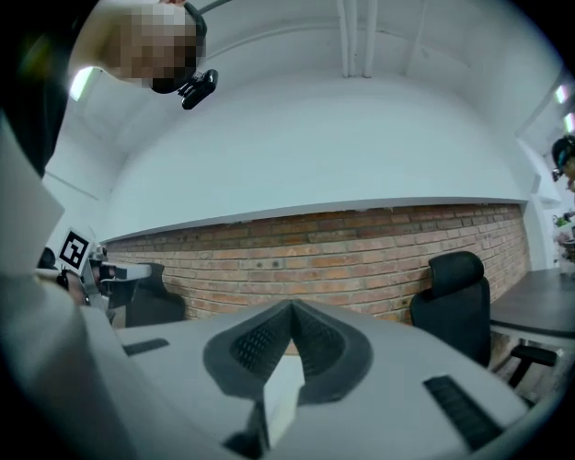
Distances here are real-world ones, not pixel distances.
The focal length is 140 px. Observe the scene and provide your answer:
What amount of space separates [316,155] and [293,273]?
0.59m

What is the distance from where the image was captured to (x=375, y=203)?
56.5 centimetres

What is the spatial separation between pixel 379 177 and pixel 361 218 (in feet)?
0.72

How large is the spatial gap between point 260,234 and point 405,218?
78.5 cm

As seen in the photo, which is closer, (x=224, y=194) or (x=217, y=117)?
(x=224, y=194)

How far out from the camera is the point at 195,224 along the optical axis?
72.3 centimetres

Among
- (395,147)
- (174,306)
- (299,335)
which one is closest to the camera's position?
(299,335)

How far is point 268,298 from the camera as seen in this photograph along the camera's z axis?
2.091ft

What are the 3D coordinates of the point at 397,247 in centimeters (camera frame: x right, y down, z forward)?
(54.8, 8.7, 57.9)

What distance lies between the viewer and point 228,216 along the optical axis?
656 millimetres

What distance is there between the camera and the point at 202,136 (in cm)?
90.3

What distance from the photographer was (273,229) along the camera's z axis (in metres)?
0.73

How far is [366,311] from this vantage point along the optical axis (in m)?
0.53

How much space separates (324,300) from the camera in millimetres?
587

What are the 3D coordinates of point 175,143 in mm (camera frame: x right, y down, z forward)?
(-1120, -860, 1021)

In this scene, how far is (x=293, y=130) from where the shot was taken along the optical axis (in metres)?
0.71

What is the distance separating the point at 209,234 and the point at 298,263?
1.905 ft

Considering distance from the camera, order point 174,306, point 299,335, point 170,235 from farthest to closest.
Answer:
1. point 170,235
2. point 174,306
3. point 299,335

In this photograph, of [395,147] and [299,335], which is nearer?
[299,335]

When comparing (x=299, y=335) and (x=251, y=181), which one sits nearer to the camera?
(x=299, y=335)

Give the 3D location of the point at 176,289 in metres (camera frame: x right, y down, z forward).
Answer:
(-0.753, 0.403, 0.754)

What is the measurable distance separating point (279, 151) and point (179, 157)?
2.916 feet

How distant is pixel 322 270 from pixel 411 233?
51.4cm
